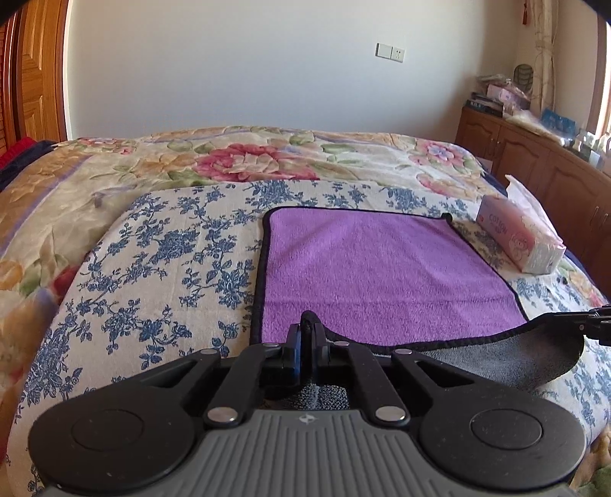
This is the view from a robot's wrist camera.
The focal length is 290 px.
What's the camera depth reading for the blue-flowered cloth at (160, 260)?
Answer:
9.9 inches
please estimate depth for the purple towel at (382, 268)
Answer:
10.7 inches
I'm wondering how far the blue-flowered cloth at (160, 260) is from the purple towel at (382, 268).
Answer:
8.6 inches
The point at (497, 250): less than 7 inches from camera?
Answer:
no
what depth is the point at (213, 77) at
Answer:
44.9 inches
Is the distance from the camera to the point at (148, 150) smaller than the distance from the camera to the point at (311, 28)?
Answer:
yes
